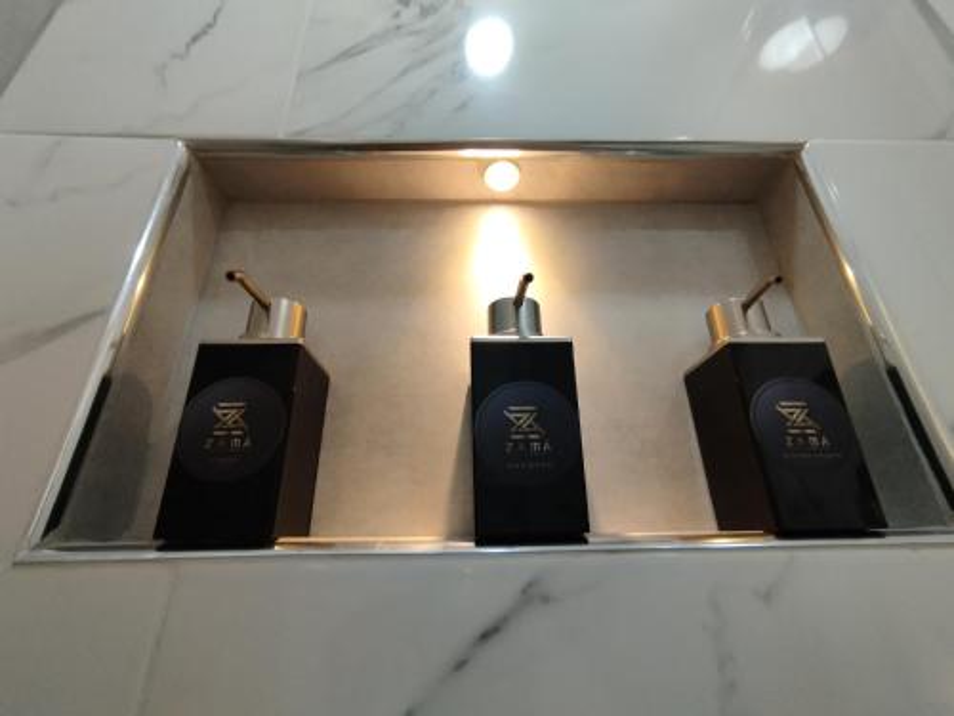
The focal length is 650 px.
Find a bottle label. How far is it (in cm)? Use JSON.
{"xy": [231, 430], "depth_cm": 38.4}
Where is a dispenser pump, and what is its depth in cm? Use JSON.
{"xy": [269, 312], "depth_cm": 43.3}
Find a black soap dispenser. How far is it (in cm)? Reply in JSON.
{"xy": [247, 436], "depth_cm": 38.2}
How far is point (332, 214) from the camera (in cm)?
53.7
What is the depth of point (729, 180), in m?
0.528
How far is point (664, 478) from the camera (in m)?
0.449
